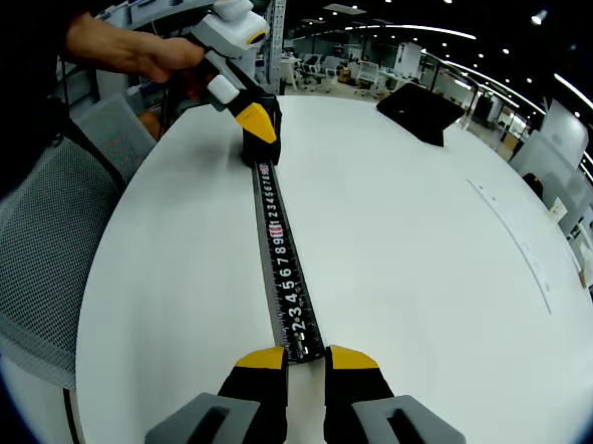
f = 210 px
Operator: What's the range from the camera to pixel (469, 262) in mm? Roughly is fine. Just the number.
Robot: 180
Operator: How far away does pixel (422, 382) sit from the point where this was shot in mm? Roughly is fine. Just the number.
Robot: 102
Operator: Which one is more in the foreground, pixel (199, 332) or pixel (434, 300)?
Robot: pixel (199, 332)
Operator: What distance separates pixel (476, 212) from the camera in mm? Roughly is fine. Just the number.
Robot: 244
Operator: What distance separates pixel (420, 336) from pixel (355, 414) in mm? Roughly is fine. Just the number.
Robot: 121
